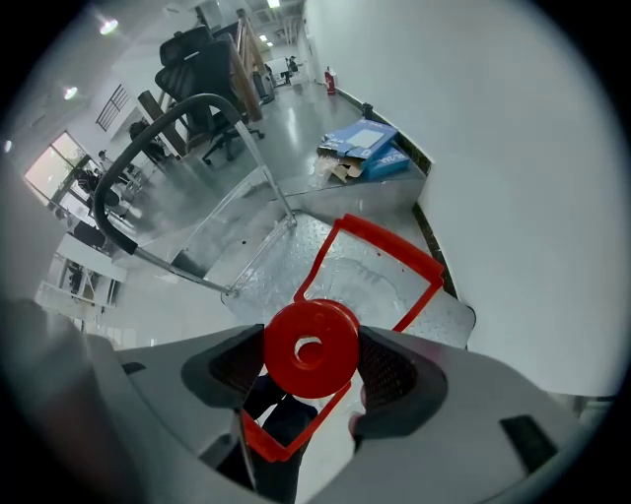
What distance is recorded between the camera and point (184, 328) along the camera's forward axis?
0.835m

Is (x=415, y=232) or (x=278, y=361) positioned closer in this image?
(x=278, y=361)

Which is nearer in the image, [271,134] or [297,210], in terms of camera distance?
[297,210]

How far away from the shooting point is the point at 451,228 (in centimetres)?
59.6

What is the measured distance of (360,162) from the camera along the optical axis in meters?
0.647

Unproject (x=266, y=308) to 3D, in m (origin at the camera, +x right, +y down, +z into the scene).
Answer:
(-0.211, 0.240, 0.628)

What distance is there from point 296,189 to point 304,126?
978mm

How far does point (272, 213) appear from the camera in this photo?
0.840 meters

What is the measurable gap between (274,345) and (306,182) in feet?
2.682

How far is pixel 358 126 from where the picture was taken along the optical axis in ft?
2.591

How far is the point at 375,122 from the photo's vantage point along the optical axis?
2.639 feet

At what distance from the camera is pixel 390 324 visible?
511mm

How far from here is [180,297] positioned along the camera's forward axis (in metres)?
0.942

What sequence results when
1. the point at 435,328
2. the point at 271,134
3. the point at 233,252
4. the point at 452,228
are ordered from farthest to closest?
the point at 271,134, the point at 233,252, the point at 452,228, the point at 435,328

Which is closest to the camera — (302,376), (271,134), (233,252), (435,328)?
(302,376)

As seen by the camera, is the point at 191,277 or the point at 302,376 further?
the point at 191,277

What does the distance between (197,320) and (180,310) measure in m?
0.227

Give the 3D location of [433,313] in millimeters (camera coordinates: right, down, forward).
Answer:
(484, 240, 493)

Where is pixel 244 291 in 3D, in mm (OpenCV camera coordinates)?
(-343, 182, 681)

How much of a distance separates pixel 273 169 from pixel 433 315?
117.6 cm

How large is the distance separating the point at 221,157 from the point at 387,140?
149.8 centimetres

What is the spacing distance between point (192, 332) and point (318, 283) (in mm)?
994

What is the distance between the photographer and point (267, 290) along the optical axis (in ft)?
2.165
